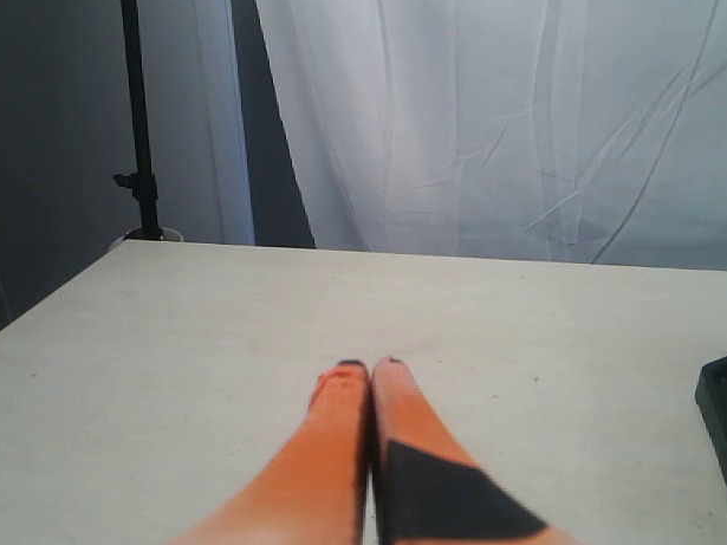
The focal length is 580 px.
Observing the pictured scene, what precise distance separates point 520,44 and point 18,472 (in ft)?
2.28

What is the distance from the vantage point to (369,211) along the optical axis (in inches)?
34.15

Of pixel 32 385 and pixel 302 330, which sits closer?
pixel 32 385

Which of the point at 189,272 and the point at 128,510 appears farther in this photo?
the point at 189,272

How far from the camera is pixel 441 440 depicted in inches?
3.46

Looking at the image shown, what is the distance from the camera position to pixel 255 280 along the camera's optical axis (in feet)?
2.22

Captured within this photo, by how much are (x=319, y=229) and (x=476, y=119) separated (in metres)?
0.29

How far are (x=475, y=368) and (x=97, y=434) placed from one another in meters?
0.31

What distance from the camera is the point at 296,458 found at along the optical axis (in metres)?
0.08

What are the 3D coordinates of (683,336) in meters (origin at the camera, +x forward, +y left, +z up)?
(0.559, -0.303, -0.060)

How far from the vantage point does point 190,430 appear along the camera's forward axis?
1.459ft

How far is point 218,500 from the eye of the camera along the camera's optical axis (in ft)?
1.27

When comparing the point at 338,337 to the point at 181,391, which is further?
the point at 338,337

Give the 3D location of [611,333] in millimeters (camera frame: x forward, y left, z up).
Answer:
(562, -237, -58)

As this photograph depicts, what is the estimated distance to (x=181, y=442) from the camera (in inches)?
17.10

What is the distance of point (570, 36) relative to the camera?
0.72 meters

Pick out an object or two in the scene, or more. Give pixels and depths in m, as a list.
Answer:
- rack (724, 427): 0.413 m
- white cloth backdrop (497, 119): 0.781 m
- black stand pole (136, 119): 0.766 m

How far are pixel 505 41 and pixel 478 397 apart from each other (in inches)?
19.10
